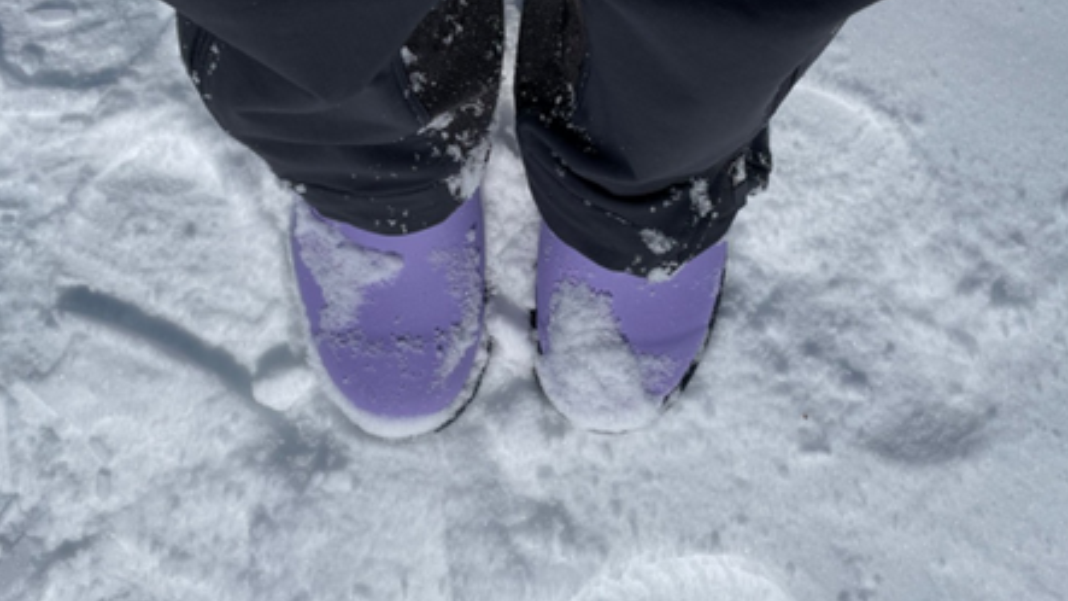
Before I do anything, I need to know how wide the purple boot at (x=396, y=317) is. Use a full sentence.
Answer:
The span of the purple boot at (x=396, y=317) from edge to edge is 4.5in.
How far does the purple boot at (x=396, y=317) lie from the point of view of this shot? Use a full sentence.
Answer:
The purple boot at (x=396, y=317) sits 30.6in from the camera.
